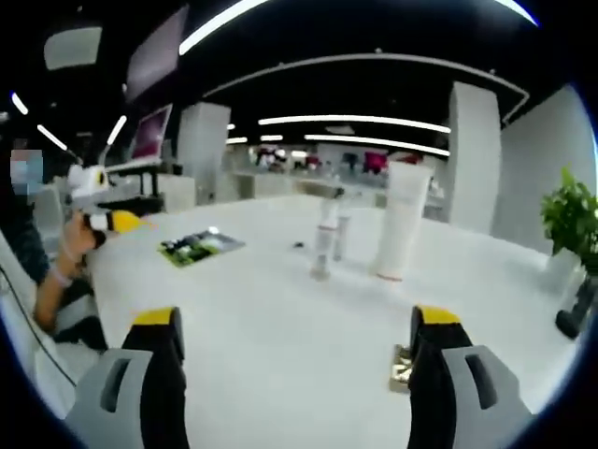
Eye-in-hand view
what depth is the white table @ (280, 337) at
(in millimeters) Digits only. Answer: 186
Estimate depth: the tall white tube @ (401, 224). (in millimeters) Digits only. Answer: 231
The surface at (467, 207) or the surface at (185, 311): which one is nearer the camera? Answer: surface at (185, 311)
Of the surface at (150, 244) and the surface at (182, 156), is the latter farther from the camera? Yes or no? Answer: yes
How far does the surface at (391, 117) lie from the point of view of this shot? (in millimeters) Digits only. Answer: 3673
